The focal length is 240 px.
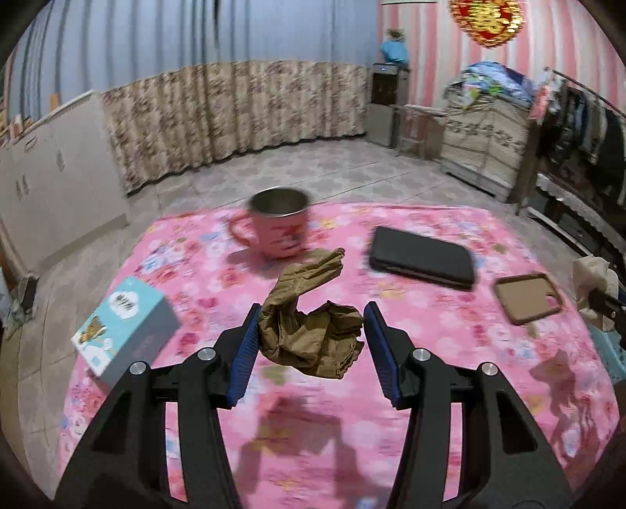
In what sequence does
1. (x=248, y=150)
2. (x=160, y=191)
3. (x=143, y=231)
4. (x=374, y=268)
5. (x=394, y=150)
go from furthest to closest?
(x=394, y=150), (x=248, y=150), (x=160, y=191), (x=143, y=231), (x=374, y=268)

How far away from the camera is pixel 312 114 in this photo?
2.361 metres

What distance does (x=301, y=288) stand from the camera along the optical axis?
112mm

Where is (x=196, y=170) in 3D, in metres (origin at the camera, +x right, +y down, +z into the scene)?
(-1.058, -0.719, 1.943)

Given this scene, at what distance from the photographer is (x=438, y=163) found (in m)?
2.236

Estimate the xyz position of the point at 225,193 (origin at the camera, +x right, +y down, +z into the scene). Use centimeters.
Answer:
(-59.1, -37.8, 153.8)

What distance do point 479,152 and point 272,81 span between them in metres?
1.992

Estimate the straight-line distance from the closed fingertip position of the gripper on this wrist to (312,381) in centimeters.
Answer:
9.3

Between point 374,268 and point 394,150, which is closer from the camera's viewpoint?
point 374,268

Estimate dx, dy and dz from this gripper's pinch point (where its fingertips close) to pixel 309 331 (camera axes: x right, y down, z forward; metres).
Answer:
(-0.001, 0.002, -0.025)

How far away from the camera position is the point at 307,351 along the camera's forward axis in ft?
0.317

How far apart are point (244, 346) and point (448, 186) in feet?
6.925

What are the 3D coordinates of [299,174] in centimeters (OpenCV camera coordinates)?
(-10.5, -57.4, 179.4)

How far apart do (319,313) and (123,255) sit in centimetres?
138.5

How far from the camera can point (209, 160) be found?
77.29 inches

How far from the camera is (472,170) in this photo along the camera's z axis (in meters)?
1.712

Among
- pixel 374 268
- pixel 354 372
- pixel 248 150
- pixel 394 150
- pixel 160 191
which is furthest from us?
pixel 394 150

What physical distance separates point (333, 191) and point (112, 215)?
5.000 feet

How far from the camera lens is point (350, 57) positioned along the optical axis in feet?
6.901

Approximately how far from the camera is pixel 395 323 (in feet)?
0.752

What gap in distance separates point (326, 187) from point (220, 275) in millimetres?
1399

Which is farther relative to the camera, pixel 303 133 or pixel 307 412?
pixel 303 133

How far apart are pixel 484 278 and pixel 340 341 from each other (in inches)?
10.95

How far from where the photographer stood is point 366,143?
266.5 centimetres

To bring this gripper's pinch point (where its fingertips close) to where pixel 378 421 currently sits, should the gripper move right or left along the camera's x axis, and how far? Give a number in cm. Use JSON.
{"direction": "right", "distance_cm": 5.3}

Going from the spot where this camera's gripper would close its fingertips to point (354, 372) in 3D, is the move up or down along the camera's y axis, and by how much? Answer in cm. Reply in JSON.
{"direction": "down", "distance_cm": 7.2}

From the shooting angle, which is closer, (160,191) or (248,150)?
(160,191)
